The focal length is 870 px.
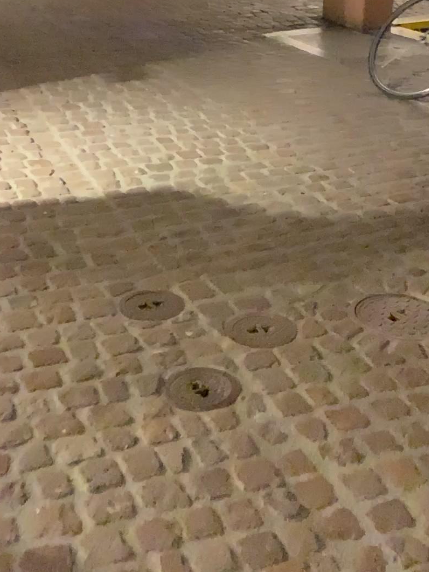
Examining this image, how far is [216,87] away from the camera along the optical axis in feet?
15.4

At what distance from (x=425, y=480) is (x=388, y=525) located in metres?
0.18

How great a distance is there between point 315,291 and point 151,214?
0.81 m

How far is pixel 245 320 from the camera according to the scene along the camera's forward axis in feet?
8.51

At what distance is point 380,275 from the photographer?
2872 mm

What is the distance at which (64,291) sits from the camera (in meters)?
2.71

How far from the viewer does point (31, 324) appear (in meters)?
2.53

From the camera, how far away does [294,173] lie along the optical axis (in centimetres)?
368

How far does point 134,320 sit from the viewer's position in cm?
258

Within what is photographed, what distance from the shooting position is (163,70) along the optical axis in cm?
491

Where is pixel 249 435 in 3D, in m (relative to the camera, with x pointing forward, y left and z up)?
(2.11, -0.08, -0.36)

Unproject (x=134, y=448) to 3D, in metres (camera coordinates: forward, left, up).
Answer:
(2.05, 0.19, -0.38)

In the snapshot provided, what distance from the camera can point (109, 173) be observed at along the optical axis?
362cm

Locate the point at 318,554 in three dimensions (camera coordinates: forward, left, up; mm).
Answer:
(1774, -210, -538)
